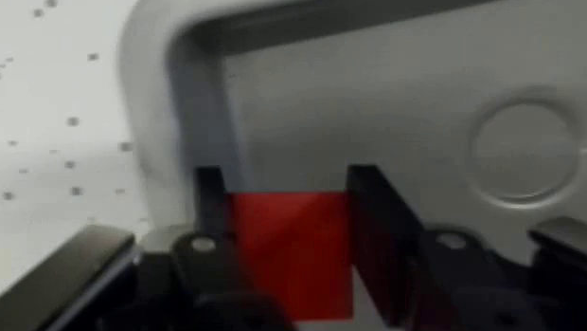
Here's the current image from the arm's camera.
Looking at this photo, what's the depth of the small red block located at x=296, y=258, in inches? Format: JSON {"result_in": 6.4}
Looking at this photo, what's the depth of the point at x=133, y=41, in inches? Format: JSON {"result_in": 7.3}
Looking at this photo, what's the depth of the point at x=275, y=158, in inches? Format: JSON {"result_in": 10.8}
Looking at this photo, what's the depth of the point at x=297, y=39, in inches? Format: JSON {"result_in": 10.2}
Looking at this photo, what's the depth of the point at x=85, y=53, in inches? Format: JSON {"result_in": 7.5}
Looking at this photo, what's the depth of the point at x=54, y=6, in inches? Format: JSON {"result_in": 7.5}
